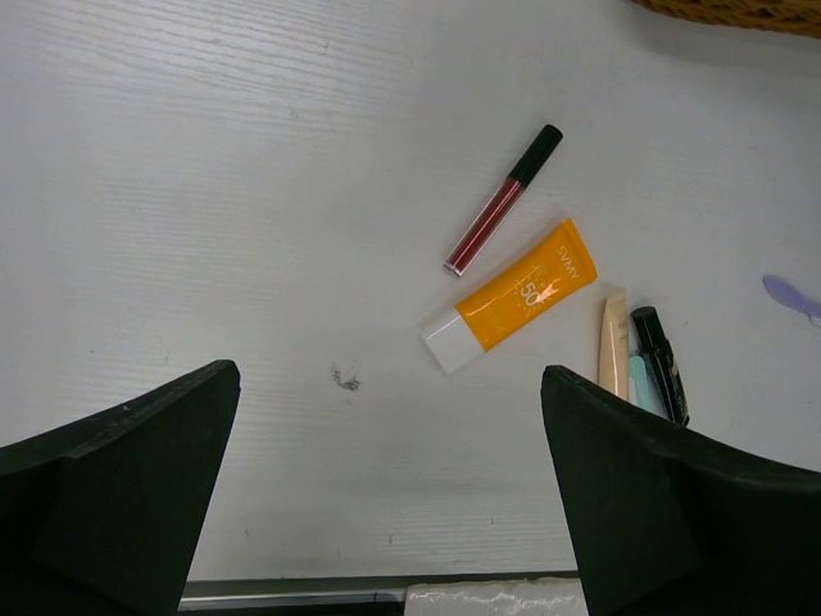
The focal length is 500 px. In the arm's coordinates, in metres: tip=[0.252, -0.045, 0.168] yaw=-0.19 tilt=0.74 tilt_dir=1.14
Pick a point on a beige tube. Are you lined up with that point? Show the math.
Beige tube: pixel (613, 375)
Going straight down, the gripper lands at: (341, 301)
Offset right in the image ≈ 0.175 m
Offset up in the image ≈ -0.051 m
Image right, in the arm's axes = (cos(yaw), sin(yaw)) = (cos(-0.19), sin(-0.19)) = (0.982, -0.189)
Image up, in the arm's axes = (-sin(yaw), cos(yaw)) = (0.189, 0.982)
Move = offset right × image right + offset up × image up = 0.175 × (0.982, -0.189) + (-0.051) × (0.189, 0.982) = (0.162, -0.083) m
Goal = tip + move = (0.252, -0.045) + (0.162, -0.083) = (0.414, -0.128) m
Distance to move = √(0.162² + (-0.083)²) = 0.182 m
Lined up (within 0.02 m)? 0.182 ≥ 0.02, so no
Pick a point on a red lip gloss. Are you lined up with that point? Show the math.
Red lip gloss: pixel (540, 150)
Going straight down, the gripper lands at: (341, 301)
Offset right in the image ≈ 0.115 m
Offset up in the image ≈ 0.088 m
Image right, in the arm's axes = (cos(yaw), sin(yaw)) = (cos(-0.19), sin(-0.19)) = (0.982, -0.189)
Image up, in the arm's axes = (-sin(yaw), cos(yaw)) = (0.189, 0.982)
Move = offset right × image right + offset up × image up = 0.115 × (0.982, -0.189) + 0.088 × (0.189, 0.982) = (0.130, 0.065) m
Goal = tip + move = (0.252, -0.045) + (0.130, 0.065) = (0.382, 0.020) m
Distance to move = √(0.130² + 0.065²) = 0.145 m
Lined up (within 0.02 m)? 0.145 ≥ 0.02, so no
